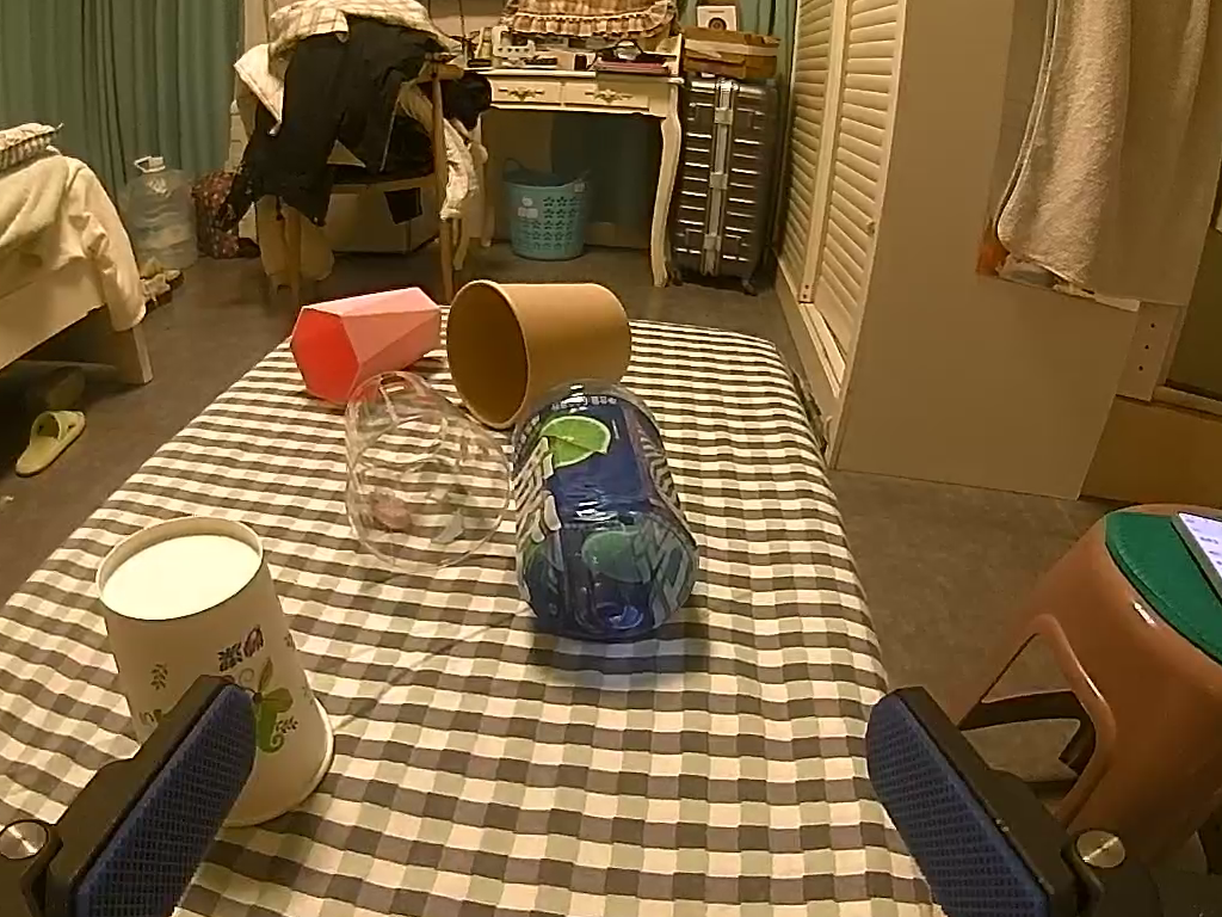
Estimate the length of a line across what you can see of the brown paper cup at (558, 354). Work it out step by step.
Real size: about 11.5 cm
Edges: (448, 354), (629, 354)
Size in the image = 629 - 448 = 181 px
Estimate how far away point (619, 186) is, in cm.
257.0
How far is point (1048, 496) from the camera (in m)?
1.354
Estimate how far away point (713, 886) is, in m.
0.194
